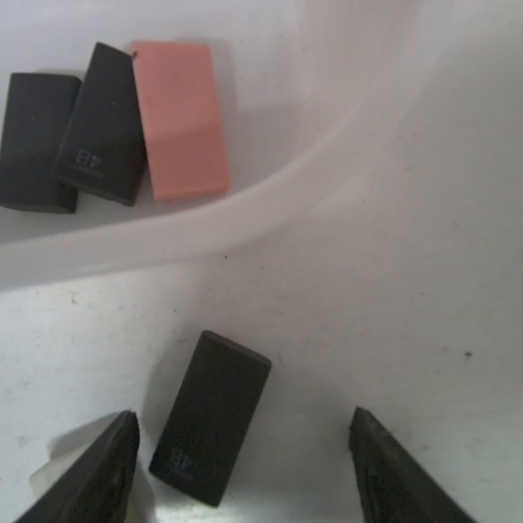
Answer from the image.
I need the offset from my fingertips to the black eraser at (211, 407) along my own left/right, up/down and forward/back axes. No need to be exact.
10mm to the left / 6mm up / 2mm forward
